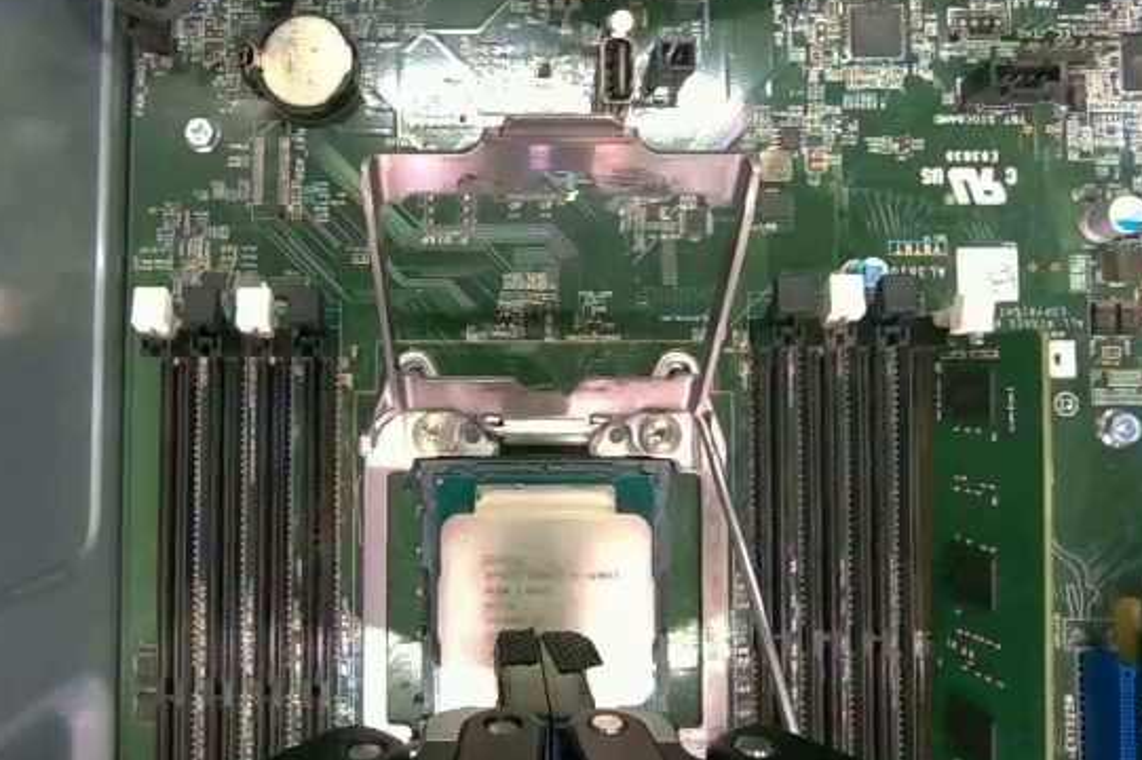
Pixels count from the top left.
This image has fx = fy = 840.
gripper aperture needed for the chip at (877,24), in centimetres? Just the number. 1.2
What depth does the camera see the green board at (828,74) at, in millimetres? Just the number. 180
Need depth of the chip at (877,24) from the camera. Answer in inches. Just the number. 7.1
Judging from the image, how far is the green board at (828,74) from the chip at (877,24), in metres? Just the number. 0.015
